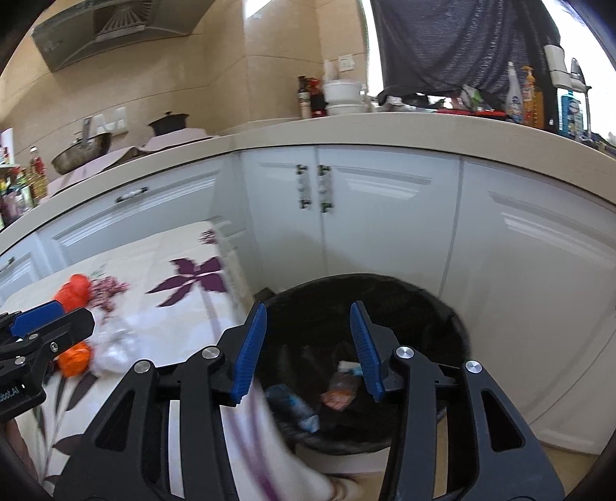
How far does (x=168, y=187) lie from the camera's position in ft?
2.189

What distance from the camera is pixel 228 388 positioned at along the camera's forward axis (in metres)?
0.061

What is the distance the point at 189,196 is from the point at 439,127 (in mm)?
753

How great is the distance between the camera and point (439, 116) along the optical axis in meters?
0.280

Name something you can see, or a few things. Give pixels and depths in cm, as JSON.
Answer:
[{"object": "crumpled plastic bottle", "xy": [295, 409], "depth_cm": 24.4}, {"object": "small white scrap", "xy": [349, 365], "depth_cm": 35.5}, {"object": "black bin", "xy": [443, 308], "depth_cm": 27.4}, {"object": "orange wrapper", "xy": [339, 395], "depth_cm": 31.1}, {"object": "white cabinets", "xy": [385, 216], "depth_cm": 47.3}]

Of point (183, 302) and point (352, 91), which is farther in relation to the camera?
point (352, 91)

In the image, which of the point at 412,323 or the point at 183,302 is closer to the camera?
the point at 183,302

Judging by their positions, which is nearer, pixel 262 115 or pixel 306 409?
pixel 306 409

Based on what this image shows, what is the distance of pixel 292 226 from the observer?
0.733 metres

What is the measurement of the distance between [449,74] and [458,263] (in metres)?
0.808

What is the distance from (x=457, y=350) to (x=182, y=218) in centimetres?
83.0

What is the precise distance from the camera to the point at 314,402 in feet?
0.974

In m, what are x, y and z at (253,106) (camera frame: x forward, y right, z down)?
(0.832, -0.231, -0.581)

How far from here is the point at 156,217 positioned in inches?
26.22

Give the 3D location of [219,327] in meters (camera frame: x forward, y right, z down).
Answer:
(0.196, -0.081, 0.071)

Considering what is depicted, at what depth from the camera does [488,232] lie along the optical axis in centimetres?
31.6

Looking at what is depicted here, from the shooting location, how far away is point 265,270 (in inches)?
40.16

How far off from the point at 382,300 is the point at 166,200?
0.710 metres
